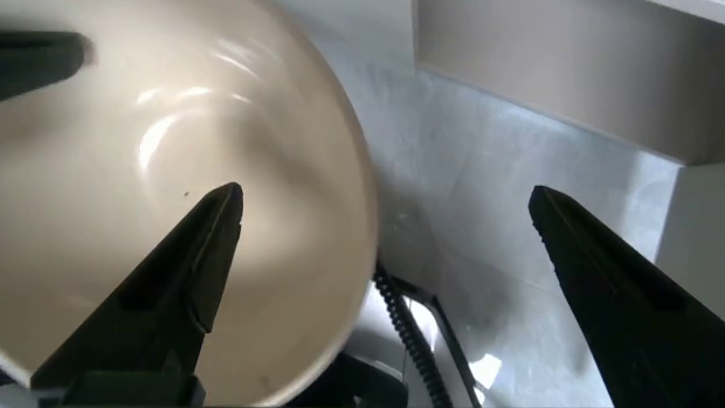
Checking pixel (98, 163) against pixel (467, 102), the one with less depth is pixel (98, 163).
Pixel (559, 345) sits 629 mm from the camera.
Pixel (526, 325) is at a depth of 638 mm.
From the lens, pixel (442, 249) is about 663 mm away.
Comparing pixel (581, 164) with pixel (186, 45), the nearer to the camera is pixel (186, 45).
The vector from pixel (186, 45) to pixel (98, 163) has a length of 61 mm.
